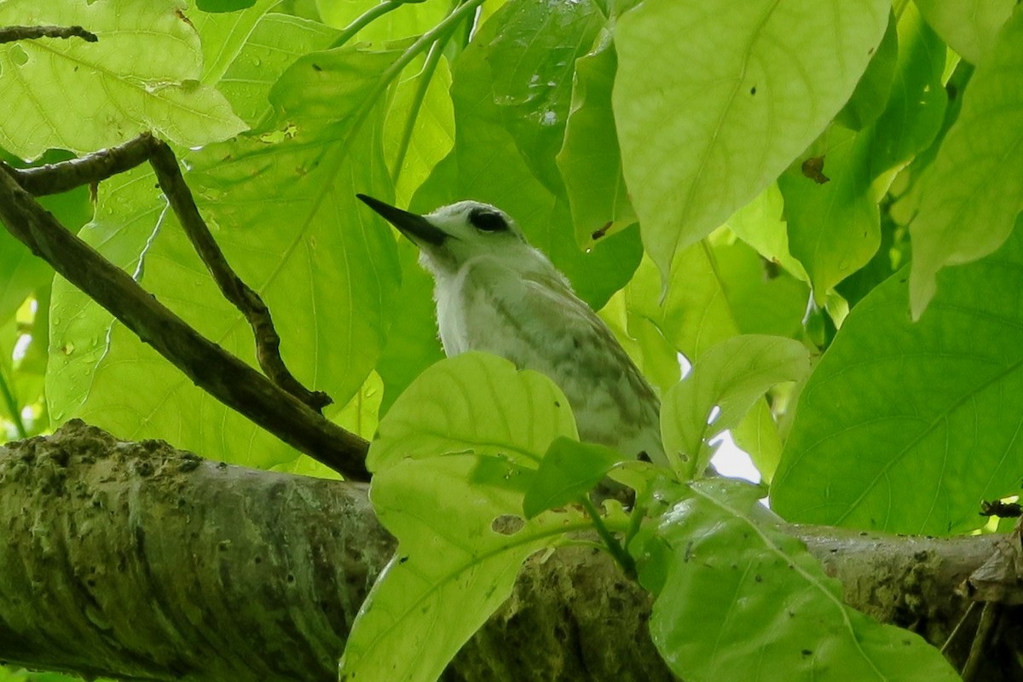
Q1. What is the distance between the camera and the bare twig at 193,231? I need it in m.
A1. 0.883 m

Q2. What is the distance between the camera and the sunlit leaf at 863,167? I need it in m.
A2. 0.980 m

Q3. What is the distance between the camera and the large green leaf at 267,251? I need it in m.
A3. 0.986 m

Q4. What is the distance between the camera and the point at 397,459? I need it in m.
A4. 0.703 m

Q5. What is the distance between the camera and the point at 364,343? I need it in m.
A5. 1.003 m

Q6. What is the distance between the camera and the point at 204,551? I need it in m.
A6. 0.809 m

